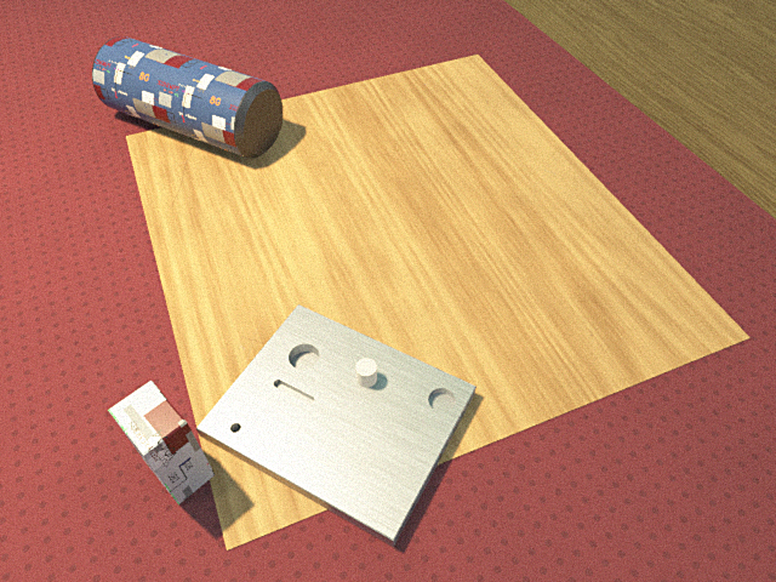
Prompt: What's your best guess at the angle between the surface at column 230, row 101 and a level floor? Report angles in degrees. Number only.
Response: 34

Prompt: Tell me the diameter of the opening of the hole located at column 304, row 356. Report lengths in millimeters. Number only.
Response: 16

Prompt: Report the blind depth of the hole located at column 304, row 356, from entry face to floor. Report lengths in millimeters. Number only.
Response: 8

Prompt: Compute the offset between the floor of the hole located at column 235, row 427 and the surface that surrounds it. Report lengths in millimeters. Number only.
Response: 6

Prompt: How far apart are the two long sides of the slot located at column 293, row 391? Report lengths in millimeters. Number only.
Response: 5

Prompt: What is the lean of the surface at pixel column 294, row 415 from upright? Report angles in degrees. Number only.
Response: 90

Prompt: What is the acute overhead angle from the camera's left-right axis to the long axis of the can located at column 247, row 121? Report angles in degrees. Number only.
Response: 28

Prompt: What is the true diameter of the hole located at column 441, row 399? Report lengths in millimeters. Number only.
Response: 14

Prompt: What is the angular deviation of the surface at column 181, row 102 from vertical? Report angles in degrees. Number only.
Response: 31

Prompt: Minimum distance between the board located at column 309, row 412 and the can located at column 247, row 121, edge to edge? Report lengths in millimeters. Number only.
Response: 133

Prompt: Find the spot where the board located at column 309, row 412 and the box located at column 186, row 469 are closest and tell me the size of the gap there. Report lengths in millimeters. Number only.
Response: 6

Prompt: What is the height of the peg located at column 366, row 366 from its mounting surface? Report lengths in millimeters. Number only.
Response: 11

